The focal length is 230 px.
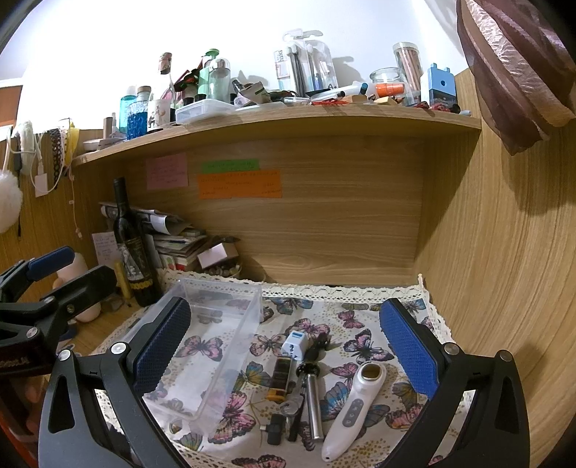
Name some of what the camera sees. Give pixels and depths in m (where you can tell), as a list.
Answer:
- key [290,407]: 0.225 m
- wooden wall [510,288]
- small black plug [274,428]: 0.192 m
- white travel adapter [296,344]: 0.300 m
- black-and-orange stick [279,378]: 0.268 m

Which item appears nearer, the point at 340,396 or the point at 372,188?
the point at 340,396

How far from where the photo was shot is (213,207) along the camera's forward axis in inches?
21.03

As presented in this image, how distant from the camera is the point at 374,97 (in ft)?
0.773

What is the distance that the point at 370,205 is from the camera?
46.8 cm

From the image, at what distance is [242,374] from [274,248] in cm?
31.3

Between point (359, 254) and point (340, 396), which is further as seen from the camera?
point (359, 254)

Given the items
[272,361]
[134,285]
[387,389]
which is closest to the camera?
[387,389]

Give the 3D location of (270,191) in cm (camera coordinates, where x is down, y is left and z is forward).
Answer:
(-9.5, 3.8, 49.9)

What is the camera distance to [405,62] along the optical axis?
0.297 m

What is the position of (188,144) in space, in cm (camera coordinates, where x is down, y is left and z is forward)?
(-17.9, 19.6, 39.2)

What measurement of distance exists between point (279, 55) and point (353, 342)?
1.838 feet

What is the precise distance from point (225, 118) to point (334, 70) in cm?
27.3

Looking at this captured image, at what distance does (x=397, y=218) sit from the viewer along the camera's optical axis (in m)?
0.464

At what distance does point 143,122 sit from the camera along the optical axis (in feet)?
1.022

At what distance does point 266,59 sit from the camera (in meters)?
0.413

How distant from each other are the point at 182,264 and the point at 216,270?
8.2 centimetres

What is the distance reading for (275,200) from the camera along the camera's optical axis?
19.84 inches
